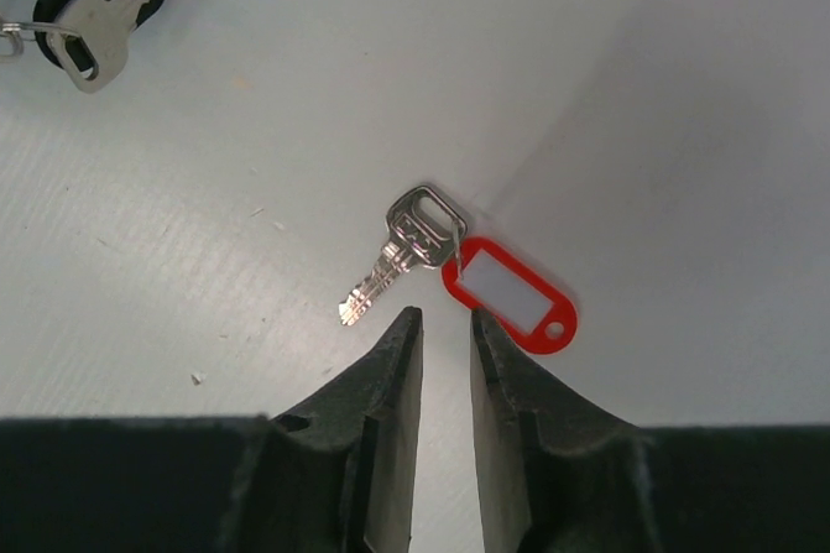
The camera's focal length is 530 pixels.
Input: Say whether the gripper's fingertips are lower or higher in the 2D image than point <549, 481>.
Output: higher
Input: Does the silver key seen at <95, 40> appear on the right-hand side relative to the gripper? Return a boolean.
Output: false
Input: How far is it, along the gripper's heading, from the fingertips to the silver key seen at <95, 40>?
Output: about 5.4 cm
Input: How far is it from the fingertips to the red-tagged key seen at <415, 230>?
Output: about 3.5 cm
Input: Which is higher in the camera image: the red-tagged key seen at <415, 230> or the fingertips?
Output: the red-tagged key seen at <415, 230>
